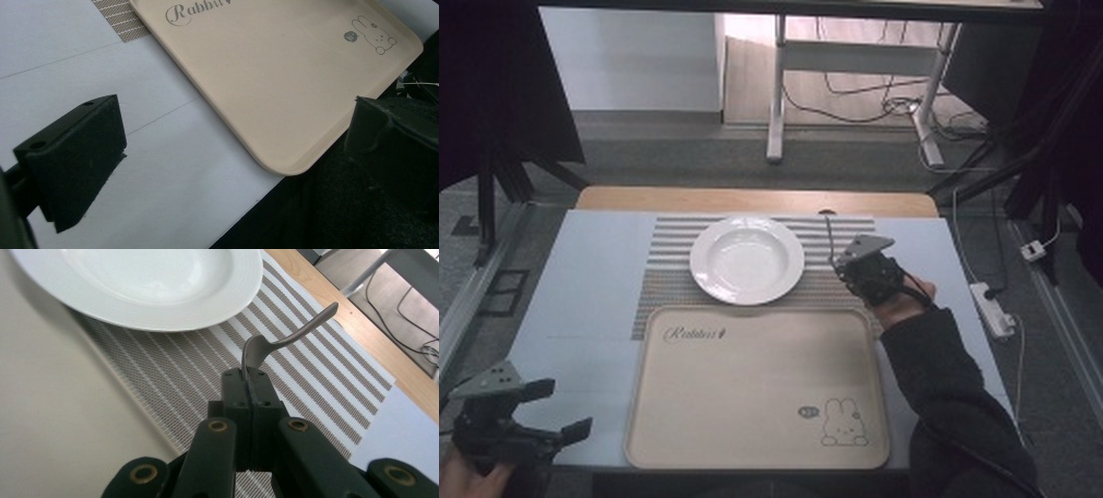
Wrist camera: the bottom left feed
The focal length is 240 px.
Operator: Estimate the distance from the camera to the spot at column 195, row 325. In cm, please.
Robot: 17.6 centimetres
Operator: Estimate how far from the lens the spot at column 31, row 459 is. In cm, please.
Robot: 13.7 centimetres
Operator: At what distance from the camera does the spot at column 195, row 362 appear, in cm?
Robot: 20.0 centimetres
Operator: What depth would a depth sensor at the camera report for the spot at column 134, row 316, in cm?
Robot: 16.6 centimetres
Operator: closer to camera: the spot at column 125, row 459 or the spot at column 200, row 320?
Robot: The spot at column 125, row 459
